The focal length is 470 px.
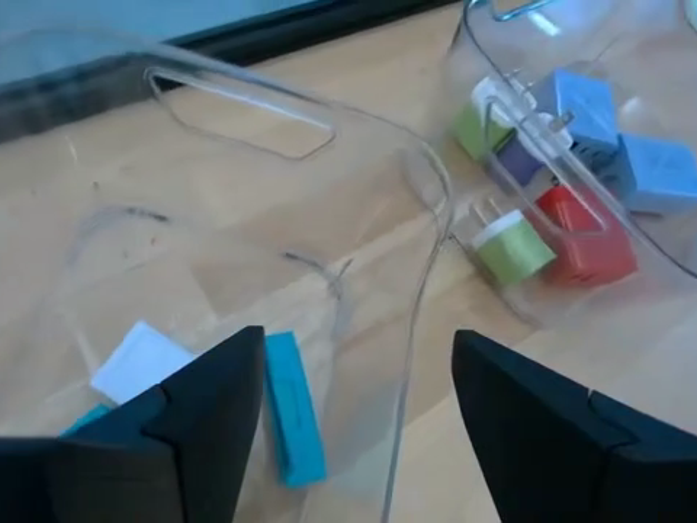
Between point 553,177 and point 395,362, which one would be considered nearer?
point 395,362

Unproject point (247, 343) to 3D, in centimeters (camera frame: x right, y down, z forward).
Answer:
(-2.0, 1.6, 9.3)

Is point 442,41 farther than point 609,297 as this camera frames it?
Yes

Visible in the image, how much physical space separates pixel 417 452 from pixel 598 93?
0.917 feet

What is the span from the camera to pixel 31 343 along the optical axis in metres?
0.210

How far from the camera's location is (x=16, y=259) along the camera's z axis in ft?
0.731

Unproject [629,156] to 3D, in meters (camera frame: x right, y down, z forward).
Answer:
(0.186, -0.070, 0.325)

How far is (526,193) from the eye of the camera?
1.064 feet

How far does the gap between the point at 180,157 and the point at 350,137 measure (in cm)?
10.9

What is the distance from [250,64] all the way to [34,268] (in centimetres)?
18.5

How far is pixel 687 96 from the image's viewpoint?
423mm

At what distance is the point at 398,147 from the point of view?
31.8 cm

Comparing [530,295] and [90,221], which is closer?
[90,221]

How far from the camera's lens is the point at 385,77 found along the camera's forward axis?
13.41 inches

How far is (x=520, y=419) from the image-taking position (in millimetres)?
79

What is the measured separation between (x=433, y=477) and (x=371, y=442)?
0.118 ft

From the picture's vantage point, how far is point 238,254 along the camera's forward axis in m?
0.257
